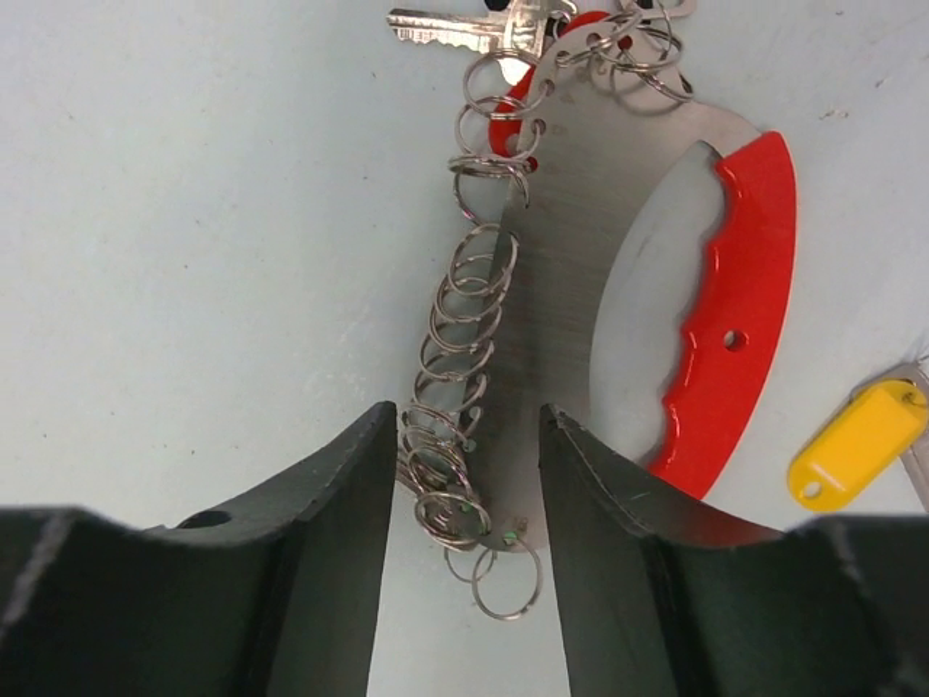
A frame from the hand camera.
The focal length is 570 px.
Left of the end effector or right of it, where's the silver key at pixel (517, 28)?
Right.
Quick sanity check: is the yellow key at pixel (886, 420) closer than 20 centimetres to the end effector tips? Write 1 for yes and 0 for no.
1
